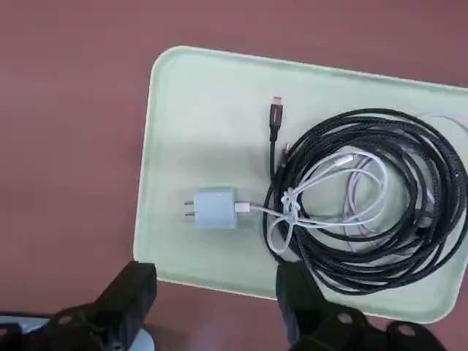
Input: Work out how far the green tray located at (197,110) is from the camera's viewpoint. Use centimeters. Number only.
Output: 31.4
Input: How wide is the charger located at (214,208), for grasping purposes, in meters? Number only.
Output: 0.047
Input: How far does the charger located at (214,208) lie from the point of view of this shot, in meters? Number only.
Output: 0.315
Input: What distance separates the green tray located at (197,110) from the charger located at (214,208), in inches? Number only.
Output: 4.4
